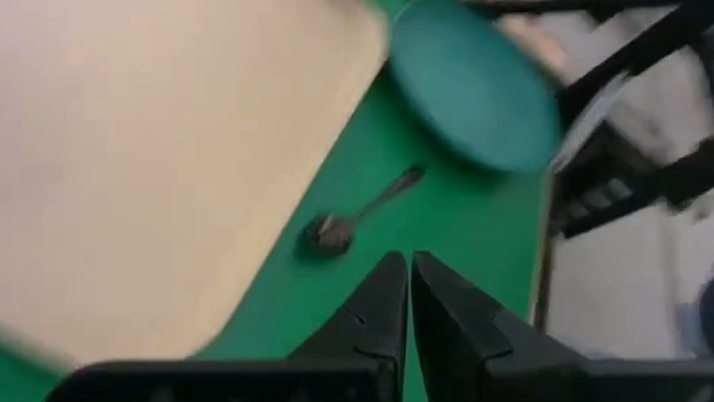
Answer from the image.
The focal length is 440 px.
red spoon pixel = no red spoon in this image
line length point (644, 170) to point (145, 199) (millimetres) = 732
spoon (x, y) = (359, 214)
